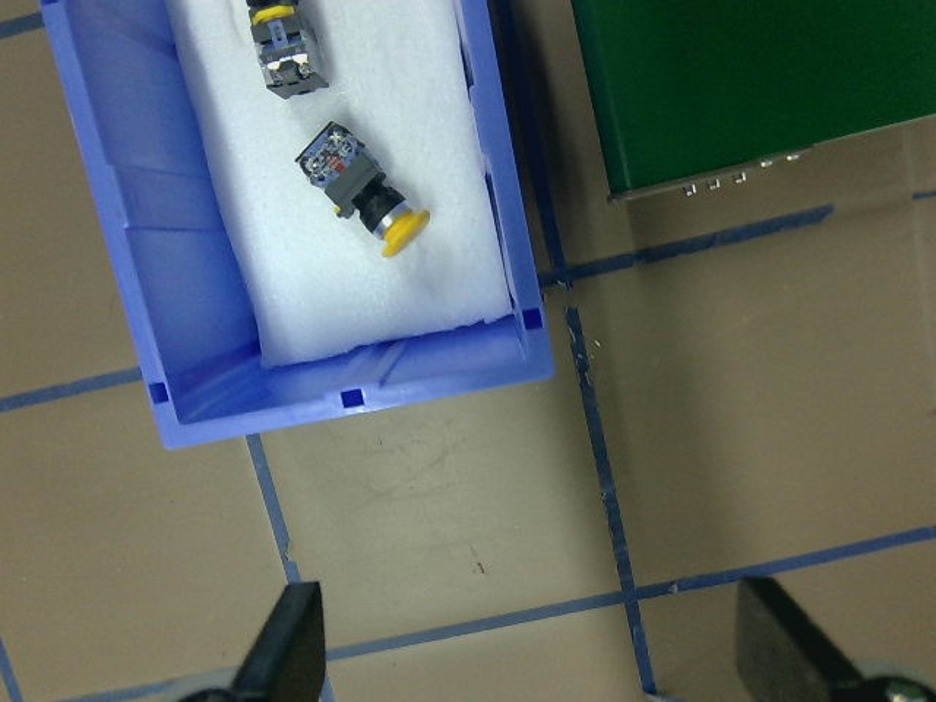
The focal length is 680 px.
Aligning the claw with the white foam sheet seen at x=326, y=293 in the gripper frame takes 108mm left and 65mm up.
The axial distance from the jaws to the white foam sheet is 285mm.
